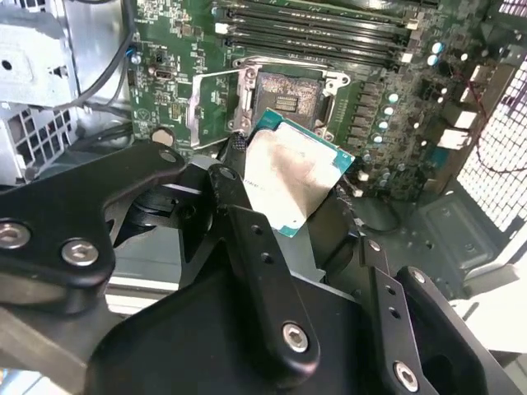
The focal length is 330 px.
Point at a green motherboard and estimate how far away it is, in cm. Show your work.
Position in the image: (357, 70)
Opposite edges: (131, 99), (449, 99)
Size in the image = 449 - 131 = 318 px
Actual size ≈ 28.9 cm
Distance from the camera = focal length * actual size / size in the image = 330 * 28.9 / 318 = 30.0 cm
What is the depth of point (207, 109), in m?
0.30
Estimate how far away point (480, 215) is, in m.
0.26
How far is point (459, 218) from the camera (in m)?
0.27
